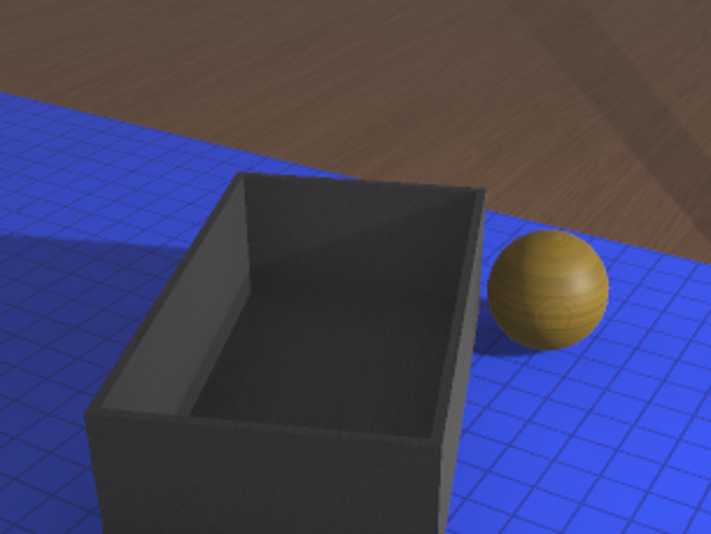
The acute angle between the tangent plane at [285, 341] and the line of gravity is 90 degrees.
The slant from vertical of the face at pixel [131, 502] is 0 degrees.
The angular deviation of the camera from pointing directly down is 62 degrees.
